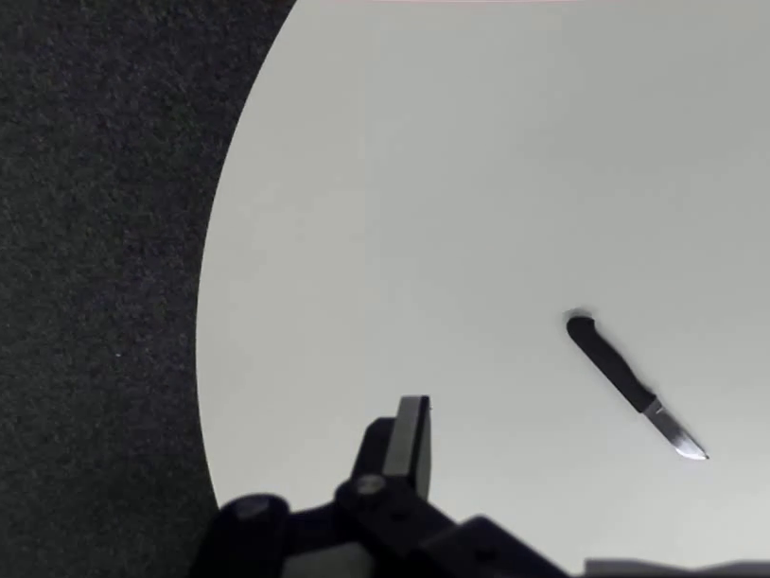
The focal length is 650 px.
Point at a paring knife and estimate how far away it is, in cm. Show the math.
Pixel: (602, 353)
Endpoints: (571, 316), (692, 458)
Apparent span = sqrt((692 - 571)^2 + (458 - 316)^2) = 187 px
Real span: about 16.8 cm
Distance from the camera = focal length * real span / apparent span = 650 * 16.8 / 187 = 58.4 cm
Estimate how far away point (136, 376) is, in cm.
144.0
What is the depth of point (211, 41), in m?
1.202
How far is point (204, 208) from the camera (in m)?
1.304
